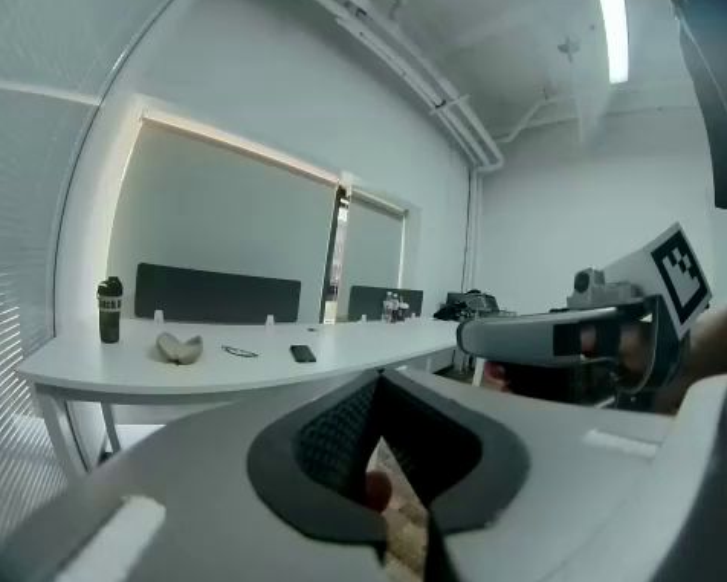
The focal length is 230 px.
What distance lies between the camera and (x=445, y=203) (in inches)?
94.78

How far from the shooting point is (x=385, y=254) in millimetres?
2092

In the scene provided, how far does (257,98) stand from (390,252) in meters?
1.610

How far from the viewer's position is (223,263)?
1191 mm

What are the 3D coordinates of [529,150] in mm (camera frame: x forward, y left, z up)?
(2412, -2342, 1948)

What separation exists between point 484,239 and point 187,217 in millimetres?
3296

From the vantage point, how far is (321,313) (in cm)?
166.7

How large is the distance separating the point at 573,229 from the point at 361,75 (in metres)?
2.911

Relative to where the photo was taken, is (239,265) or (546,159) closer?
(239,265)

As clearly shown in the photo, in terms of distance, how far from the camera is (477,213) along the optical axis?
2.900m

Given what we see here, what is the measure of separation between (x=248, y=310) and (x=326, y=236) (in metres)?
0.763

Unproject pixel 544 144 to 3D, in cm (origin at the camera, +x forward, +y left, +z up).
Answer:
(224.9, -251.1, 198.8)

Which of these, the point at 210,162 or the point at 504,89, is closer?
the point at 210,162

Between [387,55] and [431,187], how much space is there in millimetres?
1326

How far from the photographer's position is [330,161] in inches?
54.43

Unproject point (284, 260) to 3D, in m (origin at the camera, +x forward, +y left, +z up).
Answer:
(1.433, 0.503, 0.188)

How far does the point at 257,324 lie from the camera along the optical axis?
117.0cm

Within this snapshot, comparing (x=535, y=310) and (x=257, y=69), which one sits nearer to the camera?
(x=257, y=69)

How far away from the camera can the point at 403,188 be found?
190.3 cm

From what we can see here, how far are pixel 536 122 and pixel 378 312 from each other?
340.0 cm

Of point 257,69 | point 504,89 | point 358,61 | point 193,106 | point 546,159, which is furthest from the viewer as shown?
point 546,159

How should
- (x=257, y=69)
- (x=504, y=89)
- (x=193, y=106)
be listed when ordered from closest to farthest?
1. (x=193, y=106)
2. (x=257, y=69)
3. (x=504, y=89)

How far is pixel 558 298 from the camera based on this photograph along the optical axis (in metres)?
2.261
